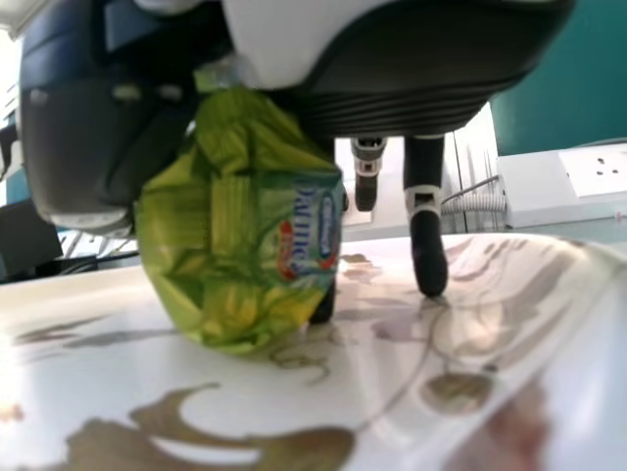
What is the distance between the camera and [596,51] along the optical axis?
0.431 m

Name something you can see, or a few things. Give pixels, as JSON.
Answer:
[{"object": "packet", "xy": [236, 231]}, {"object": "plate", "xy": [392, 343]}]
